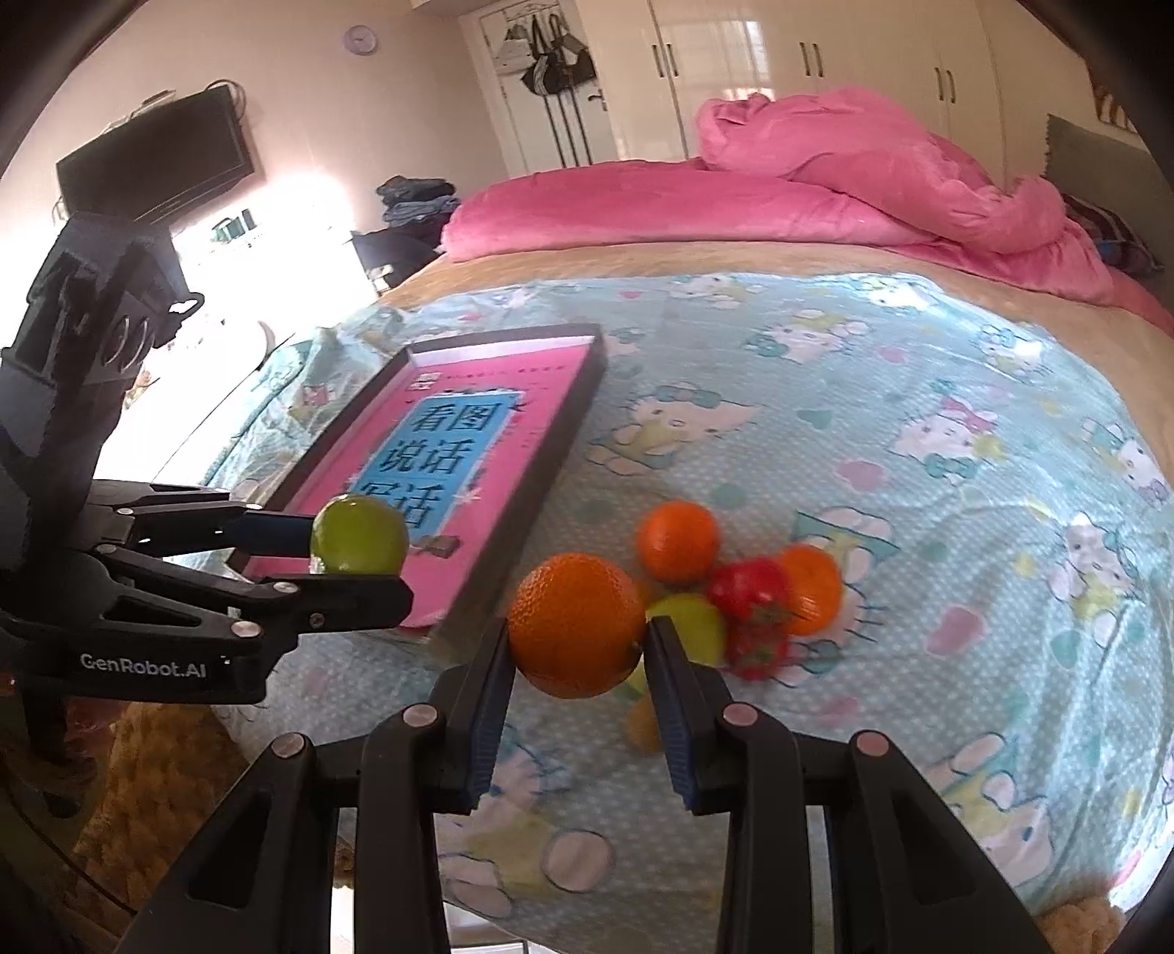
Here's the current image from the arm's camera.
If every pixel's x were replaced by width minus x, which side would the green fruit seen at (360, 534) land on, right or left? Right
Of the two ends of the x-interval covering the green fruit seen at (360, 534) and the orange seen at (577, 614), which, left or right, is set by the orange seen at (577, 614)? Right
